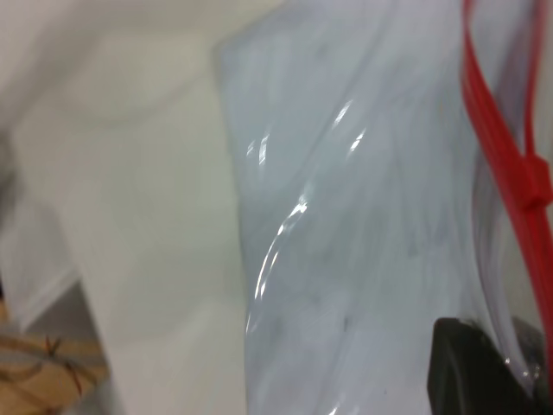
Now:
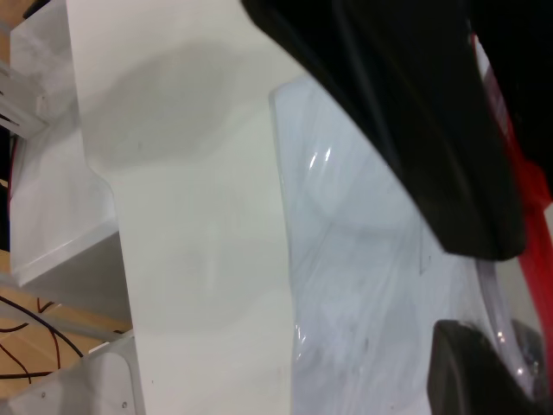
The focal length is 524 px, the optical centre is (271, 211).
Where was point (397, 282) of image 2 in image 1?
[339, 229]
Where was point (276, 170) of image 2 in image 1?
[205, 149]
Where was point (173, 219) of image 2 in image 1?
[117, 224]
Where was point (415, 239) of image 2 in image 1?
[346, 181]
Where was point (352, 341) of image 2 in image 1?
[308, 301]
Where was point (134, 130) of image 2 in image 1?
[66, 147]
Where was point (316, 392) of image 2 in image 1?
[284, 362]
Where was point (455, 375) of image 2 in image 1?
on the gripper
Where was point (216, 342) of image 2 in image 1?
[180, 338]
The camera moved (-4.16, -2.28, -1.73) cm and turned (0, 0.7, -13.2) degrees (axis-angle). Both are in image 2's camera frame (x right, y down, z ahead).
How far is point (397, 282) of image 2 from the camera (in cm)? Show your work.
Match in image 1: (339, 229)
Lens distortion: small
Corrected for the turn = (339, 229) rotated by (0, -0.7, 13.2) degrees = (327, 243)
Parallax in x = 327 - 397 = -70 px
Pixels from centre = 327 - 271 = 56 px
Depth = (focal length * move right - pixels from centre * move ahead) / parallax = (524 * (-4.16) - 56 * (-1.73)) / (-70) = (-2179.84 - (-96.88)) / (-70) = -2082.96 / (-70) = 29.8 cm
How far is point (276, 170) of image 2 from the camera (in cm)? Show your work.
Match in image 1: (205, 149)
Lens distortion: small
Corrected for the turn = (205, 149) rotated by (0, -0.7, 13.2) degrees = (214, 135)
Parallax in x = 214 - 276 = -62 px
Pixels from centre = 214 - 271 = -57 px
Depth = (focal length * move right - pixels from centre * move ahead) / parallax = (524 * (-4.16) - (-57) * (-1.73)) / (-62) = (-2179.84 - 98.61) / (-62) = -2278.45 / (-62) = 36.7 cm
